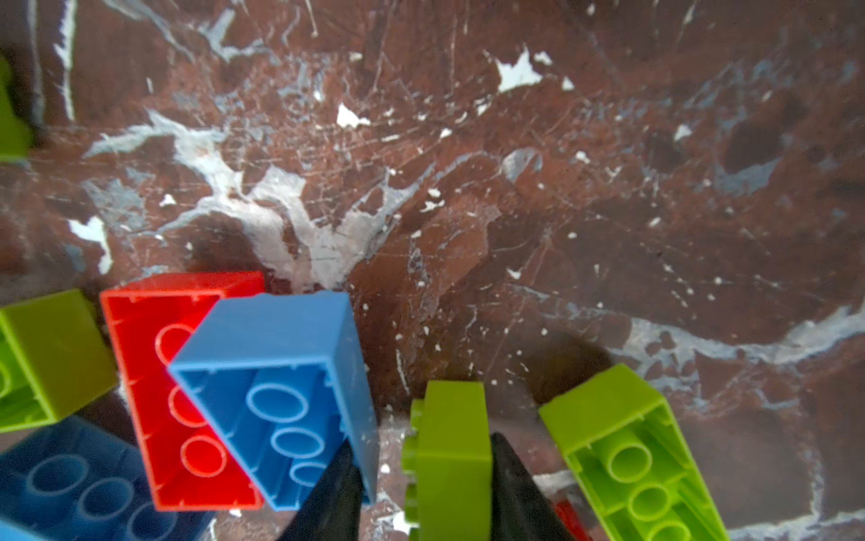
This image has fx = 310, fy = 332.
Pushing the blue lego at (x=275, y=387) rightward: does that bring it nearer the image centre?
yes
After releasing the blue lego at (x=275, y=387), which way in the camera image should the wrist move to get to the green lego at (x=611, y=421), right or left?
right
If we cropped this photo down to only its right half, would the green lego at (x=611, y=421) still be in it?
yes
Turned upside down by a half turn, would the image show the red lego at (x=157, y=309) in its right half?
yes
